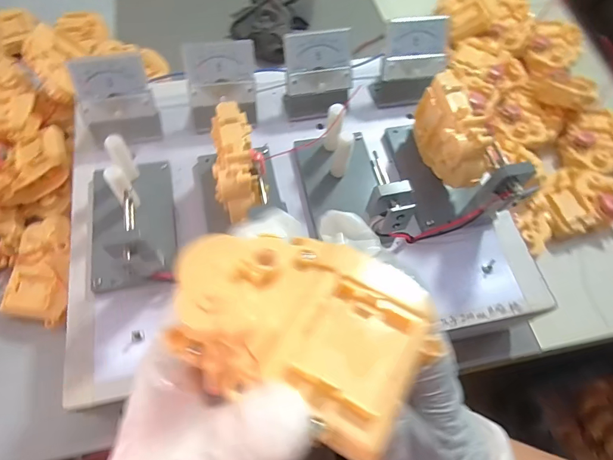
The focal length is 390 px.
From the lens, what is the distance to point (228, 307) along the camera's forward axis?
0.139 meters

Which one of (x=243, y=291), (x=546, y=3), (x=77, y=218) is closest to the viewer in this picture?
(x=243, y=291)

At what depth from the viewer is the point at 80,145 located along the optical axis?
1.216 feet

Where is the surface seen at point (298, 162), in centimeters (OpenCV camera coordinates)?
(-0.9, -6.4, 37.9)

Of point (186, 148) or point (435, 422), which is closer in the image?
point (435, 422)

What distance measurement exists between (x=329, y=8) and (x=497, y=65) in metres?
0.256

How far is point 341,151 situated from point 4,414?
0.367 m

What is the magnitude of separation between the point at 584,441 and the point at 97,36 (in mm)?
1261

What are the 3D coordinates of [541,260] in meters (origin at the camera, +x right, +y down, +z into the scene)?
(0.255, 0.033, 0.444)

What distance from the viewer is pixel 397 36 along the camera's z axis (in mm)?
383

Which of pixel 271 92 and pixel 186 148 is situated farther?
pixel 271 92

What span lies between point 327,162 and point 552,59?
1.235 feet

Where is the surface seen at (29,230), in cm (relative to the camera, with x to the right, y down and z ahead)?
(-26.7, 0.0, 36.5)

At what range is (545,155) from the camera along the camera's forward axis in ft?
1.674

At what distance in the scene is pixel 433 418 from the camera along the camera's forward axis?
0.185 m

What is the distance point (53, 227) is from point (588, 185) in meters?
0.565

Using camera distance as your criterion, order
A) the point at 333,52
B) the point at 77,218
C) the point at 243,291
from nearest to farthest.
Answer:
the point at 243,291 → the point at 77,218 → the point at 333,52

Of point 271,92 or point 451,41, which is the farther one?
point 451,41

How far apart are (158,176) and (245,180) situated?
0.126m

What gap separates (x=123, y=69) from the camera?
0.335m

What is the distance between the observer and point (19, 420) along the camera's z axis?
32.6cm

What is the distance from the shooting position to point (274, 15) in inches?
21.11

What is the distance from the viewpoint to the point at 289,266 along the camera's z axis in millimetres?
161
